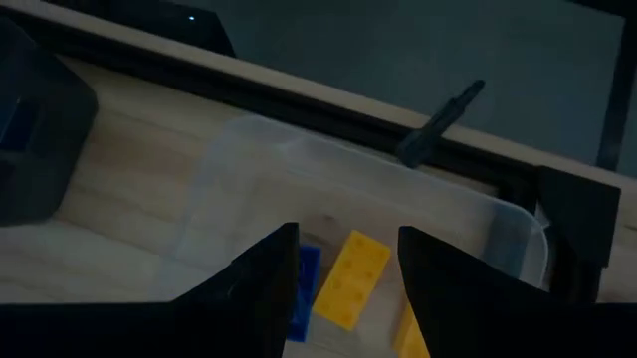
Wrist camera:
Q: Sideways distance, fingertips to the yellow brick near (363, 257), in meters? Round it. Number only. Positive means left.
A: -0.02
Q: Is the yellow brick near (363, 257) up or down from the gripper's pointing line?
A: down
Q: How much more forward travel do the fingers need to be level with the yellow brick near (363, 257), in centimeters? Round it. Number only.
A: 10
